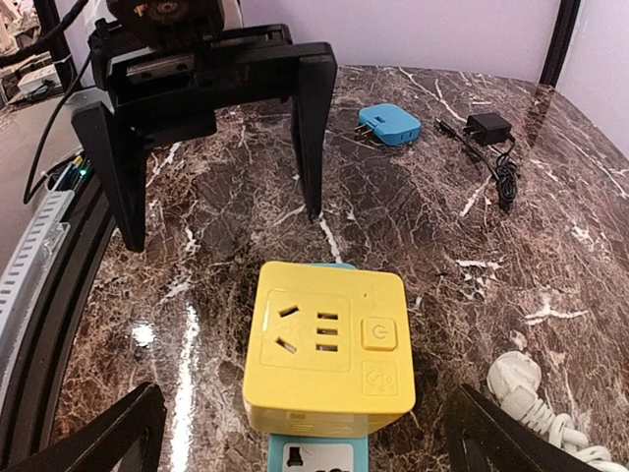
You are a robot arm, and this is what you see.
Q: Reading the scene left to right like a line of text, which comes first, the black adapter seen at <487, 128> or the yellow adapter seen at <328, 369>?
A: The yellow adapter.
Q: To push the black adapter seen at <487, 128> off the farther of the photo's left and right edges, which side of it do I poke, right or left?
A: Right.
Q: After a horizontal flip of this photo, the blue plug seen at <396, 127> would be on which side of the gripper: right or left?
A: Left.
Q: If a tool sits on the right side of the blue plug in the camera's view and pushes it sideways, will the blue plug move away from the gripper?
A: No.
